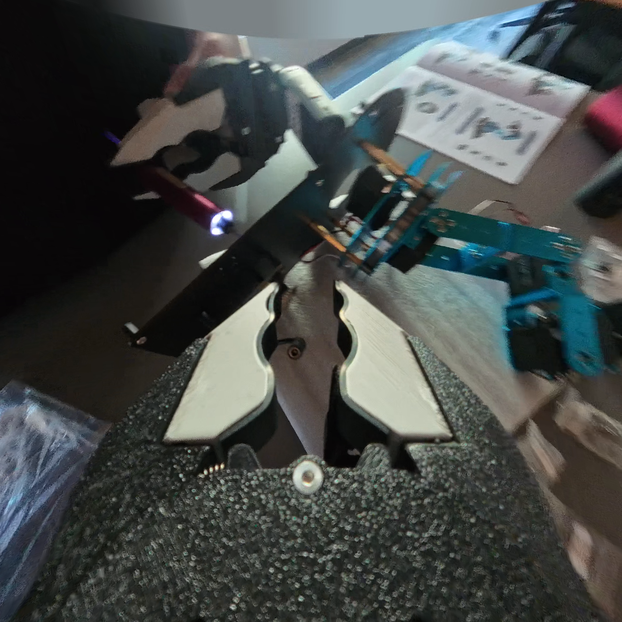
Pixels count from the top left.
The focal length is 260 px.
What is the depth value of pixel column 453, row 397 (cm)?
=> Around 7.2 cm.
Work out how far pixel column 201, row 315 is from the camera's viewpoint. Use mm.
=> Around 169 mm.
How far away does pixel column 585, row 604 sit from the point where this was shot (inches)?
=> Around 1.6 in.
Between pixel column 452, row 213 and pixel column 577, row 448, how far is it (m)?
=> Around 0.228 m.
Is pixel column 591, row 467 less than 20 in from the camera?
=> Yes.
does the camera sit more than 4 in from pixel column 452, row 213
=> Yes.
